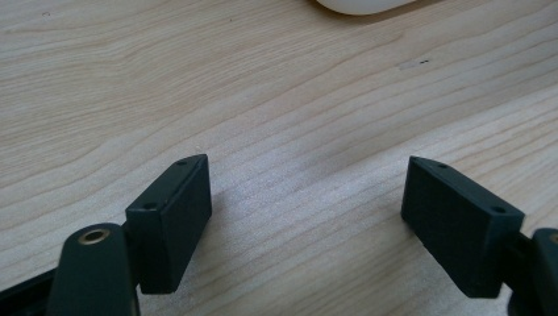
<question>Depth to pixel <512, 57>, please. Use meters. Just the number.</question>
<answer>0.144</answer>
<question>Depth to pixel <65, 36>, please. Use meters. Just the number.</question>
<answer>0.150</answer>
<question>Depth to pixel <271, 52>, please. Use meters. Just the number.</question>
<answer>0.146</answer>
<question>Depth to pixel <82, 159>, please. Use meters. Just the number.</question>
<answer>0.115</answer>
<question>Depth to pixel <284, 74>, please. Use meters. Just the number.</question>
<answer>0.138</answer>
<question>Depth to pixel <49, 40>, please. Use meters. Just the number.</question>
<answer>0.149</answer>
